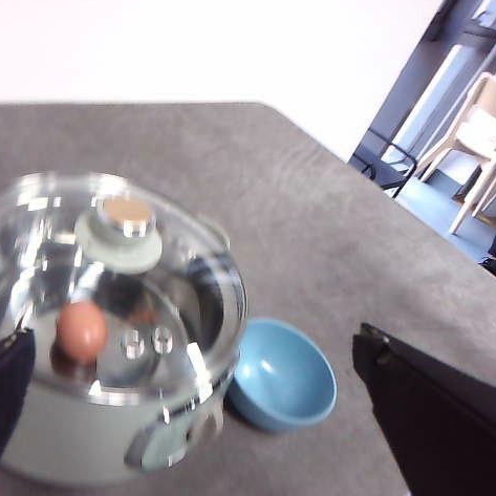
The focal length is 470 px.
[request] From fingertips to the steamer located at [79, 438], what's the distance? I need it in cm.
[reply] 23.2
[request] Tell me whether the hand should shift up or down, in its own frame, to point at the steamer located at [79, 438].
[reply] down
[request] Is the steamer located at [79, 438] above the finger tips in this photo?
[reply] no
